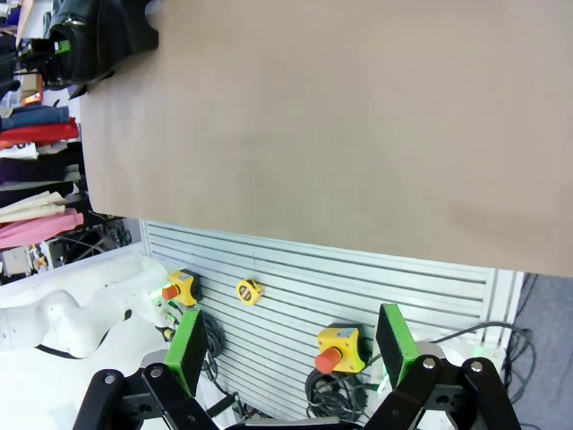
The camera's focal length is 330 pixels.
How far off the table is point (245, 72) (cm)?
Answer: 0.0
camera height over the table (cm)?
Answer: 35.4
